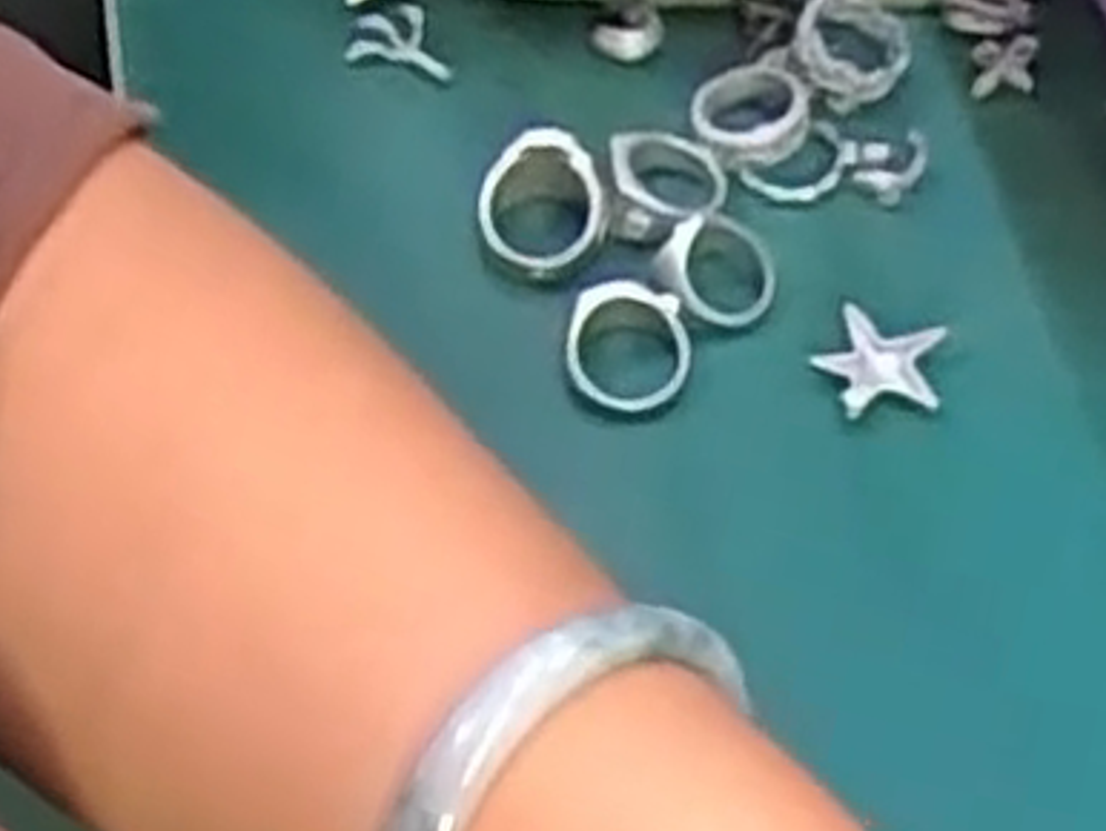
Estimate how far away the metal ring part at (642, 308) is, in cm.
36.8
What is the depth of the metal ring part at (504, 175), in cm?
37.9
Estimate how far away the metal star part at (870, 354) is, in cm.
36.8
